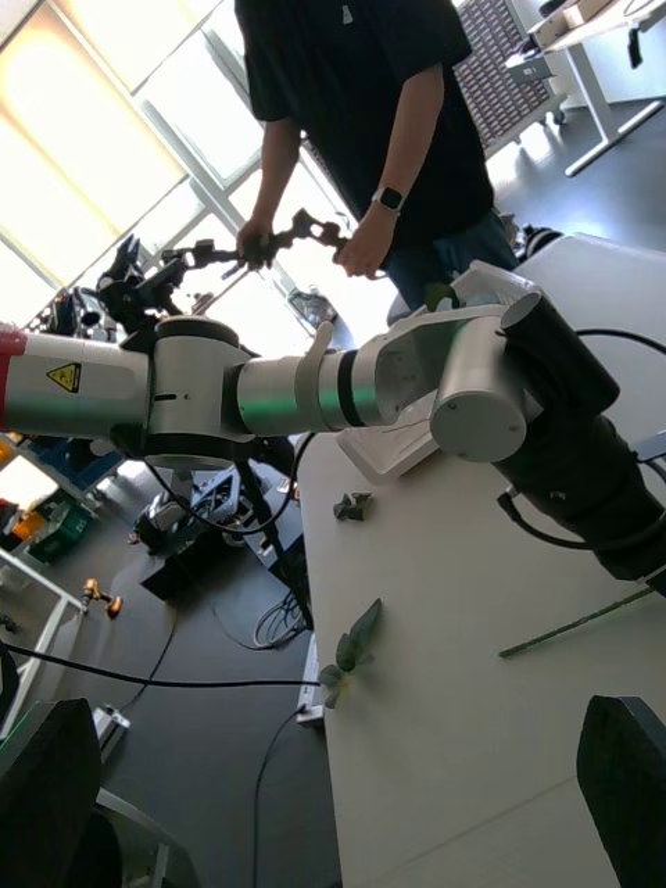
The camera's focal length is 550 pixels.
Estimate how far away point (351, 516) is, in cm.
85.9
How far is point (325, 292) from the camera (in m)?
4.408
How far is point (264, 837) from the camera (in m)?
1.429
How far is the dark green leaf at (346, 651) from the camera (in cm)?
65.7
